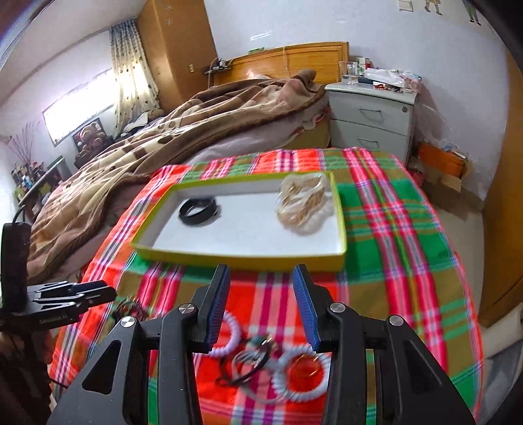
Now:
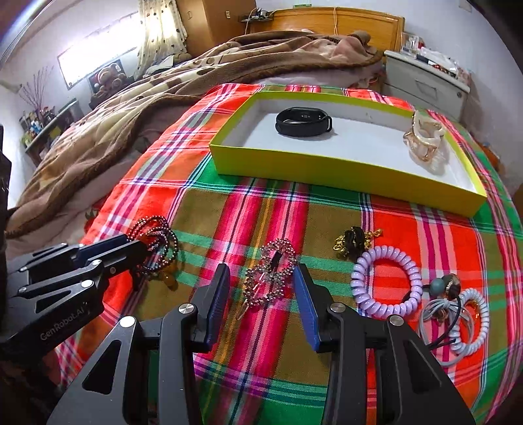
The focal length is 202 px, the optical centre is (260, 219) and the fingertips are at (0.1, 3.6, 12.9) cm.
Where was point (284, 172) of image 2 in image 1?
[172, 260]
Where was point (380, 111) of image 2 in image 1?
[270, 180]
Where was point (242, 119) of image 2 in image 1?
[158, 214]
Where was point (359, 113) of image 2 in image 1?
[249, 188]
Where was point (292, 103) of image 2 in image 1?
[198, 190]
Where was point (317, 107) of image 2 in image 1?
[215, 190]
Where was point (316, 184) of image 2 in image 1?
[190, 266]
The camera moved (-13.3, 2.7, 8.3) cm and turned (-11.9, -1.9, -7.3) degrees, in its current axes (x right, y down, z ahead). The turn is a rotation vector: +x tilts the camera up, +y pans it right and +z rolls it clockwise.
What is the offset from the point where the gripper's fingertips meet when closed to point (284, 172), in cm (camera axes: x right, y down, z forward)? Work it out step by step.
In image 1: (172, 260)
Lens distortion: too large to triangulate
Depth by eye ≈ 16.6 cm
Right of the camera = (x - centre x) × depth / focal length = (284 - 260) × 16.6 / 202 = 2.0 cm
Down from the camera = (y - centre y) × depth / focal length = (172 - 219) × 16.6 / 202 = -3.9 cm
From the fingertips = (right, down, depth) - fingertips = (2.0, -3.9, 16.6) - (0.1, 3.6, 12.9) = (1.9, -7.5, 3.7) cm
Would the fingertips close on that exact spot? no
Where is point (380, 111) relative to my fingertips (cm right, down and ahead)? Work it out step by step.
In image 1: (270, 180)
Lens distortion: too large to triangulate
Depth by eye ≈ 21.0 cm
Right of the camera ≈ 16.5 cm
Down from the camera ≈ -14.7 cm
From the fingertips = (right, down, depth) - fingertips = (16.5, -14.7, 21.0) - (0.1, 3.6, 12.9) = (16.4, -18.3, 8.1) cm
Would the fingertips close on that exact spot? no
